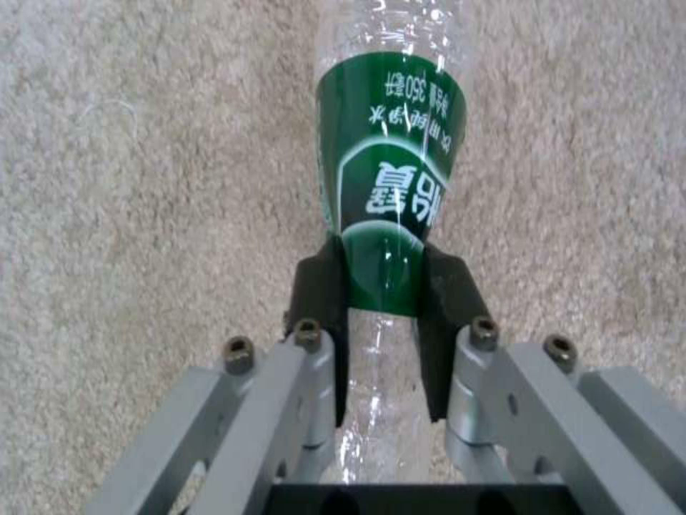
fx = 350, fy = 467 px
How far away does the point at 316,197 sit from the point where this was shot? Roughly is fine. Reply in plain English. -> That's 175 millimeters.
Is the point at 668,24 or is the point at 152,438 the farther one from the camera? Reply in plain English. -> The farther one is the point at 668,24.
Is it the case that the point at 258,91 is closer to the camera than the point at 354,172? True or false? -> false
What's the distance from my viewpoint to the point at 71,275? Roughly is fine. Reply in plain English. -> It's about 177 millimeters away.
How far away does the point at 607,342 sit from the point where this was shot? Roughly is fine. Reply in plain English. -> Approximately 160 millimeters.
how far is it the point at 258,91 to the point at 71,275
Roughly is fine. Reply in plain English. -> Somewhere around 119 millimeters.
